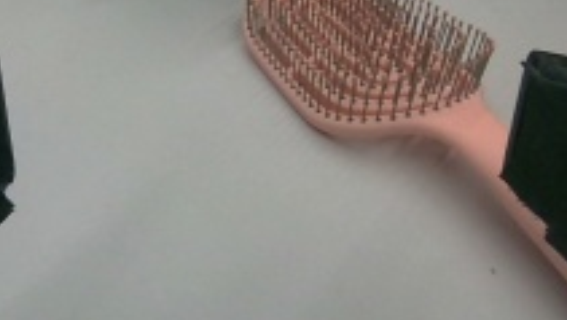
depth from camera for the brush handle @ x=482, y=141
0.204 m
What depth would a depth sensor at the camera report for the point at x=71, y=65?
0.257 m
Camera-to-point at x=165, y=41 range?
0.273 m
Which one's further back, the point at x=557, y=44 or the point at x=412, y=254?
the point at x=557, y=44
In this picture, how far from the camera is the point at x=329, y=22?
0.259 m
The point at x=412, y=254 from the brush handle @ x=482, y=141, distance?
0.047 m
What is the distance between the camera and the point at x=189, y=49?
0.268 m
Can you tell if the point at x=487, y=22 is more than 0.42 m away from the camera? Reply YES or NO.
NO
